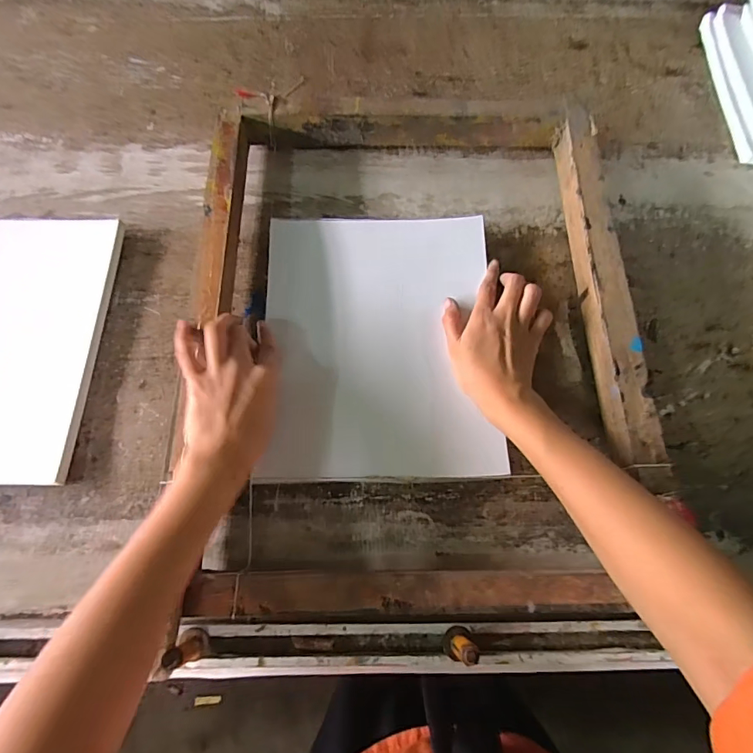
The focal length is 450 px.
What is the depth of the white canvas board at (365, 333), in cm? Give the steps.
Endpoints: (380, 219), (380, 479)
Actual size ≈ 24.8 cm
Size in pixels = 479 − 219 = 260 px
Depth = focal length × actual size ÷ size in pixels = 450 × 24.8 ÷ 260 = 42.9 cm
